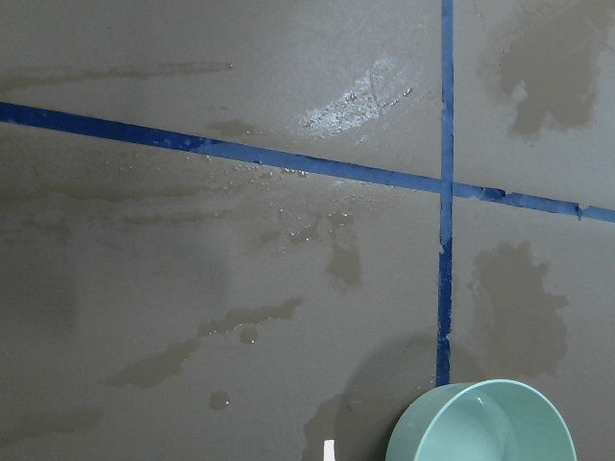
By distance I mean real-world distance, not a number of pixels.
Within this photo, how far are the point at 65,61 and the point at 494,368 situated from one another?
1.059ft

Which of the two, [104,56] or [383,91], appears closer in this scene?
[104,56]

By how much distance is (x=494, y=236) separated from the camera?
320 millimetres

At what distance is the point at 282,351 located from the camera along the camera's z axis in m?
0.258

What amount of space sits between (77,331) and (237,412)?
94mm

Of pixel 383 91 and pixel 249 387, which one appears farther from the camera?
pixel 383 91

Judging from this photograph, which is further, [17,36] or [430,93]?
[430,93]

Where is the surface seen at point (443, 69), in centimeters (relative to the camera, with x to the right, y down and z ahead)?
(9.7, -11.7, 32.0)

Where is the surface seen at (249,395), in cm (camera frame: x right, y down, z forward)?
(-3.3, 9.0, 24.9)

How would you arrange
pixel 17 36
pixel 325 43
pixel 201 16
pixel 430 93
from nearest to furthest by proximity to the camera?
1. pixel 17 36
2. pixel 201 16
3. pixel 325 43
4. pixel 430 93

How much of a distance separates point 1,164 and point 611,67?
45.9 cm

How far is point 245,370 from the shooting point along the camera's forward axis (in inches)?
9.83

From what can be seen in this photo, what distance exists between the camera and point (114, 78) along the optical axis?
24.3 centimetres

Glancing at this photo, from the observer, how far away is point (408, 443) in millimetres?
244

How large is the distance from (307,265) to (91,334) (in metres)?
0.122

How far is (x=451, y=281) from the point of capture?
0.992ft

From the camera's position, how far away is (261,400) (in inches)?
9.88

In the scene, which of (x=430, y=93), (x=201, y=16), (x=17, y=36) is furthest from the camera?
(x=430, y=93)

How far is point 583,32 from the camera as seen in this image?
37.7 cm

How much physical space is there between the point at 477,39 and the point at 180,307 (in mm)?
285

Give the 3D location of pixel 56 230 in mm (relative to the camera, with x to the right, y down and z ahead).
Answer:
(-127, -1, 225)

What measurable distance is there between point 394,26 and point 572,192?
18.9cm

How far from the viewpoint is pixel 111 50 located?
0.244 m
